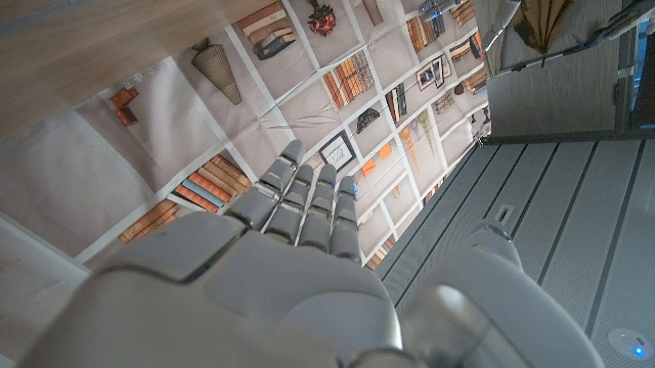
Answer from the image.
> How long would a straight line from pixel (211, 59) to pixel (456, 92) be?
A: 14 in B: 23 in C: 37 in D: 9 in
C
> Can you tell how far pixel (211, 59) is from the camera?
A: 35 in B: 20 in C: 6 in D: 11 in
B
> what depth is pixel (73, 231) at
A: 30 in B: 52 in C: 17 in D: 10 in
C
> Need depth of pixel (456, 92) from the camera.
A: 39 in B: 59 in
A
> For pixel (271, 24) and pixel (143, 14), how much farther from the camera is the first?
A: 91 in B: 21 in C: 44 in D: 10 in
D
